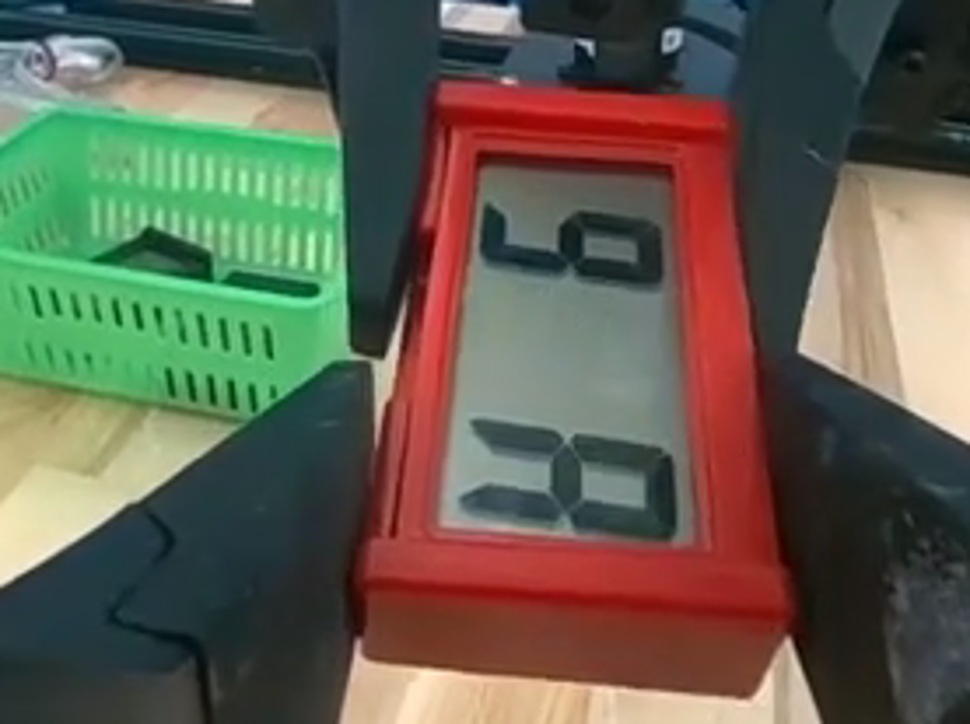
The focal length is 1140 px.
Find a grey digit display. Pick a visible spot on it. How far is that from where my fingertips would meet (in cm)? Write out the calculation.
Where the fingertips would meet: pixel (574, 401), depth ≈ 11.0 cm
Grey digit display: pixel (569, 403), depth ≈ 10.4 cm
Forward = object depth - fingertip depth = 10.4 - 11.0 = -0.6 cm
Right of the fingertips ≈ -0.1 cm
Down from the fingertips ≈ -0.1 cm
Distance = √(forward² + right² + down²) = √((-0.6)² + (-0.1)² + (-0.1)²) = 0.6 cm
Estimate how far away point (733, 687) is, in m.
0.096
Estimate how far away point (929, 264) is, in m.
0.481
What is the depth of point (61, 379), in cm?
37.2
